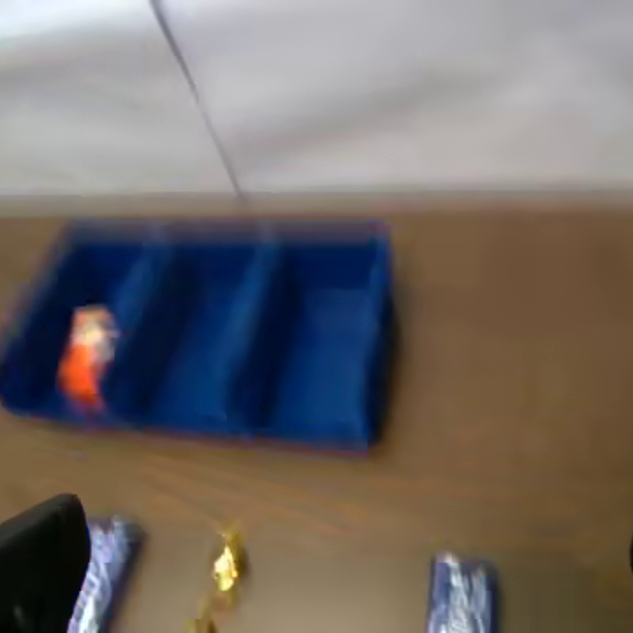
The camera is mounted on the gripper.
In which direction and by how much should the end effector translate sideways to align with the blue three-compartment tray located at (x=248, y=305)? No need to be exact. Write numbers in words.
left nine centimetres
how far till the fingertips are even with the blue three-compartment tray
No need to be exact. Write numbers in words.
thirty-two centimetres
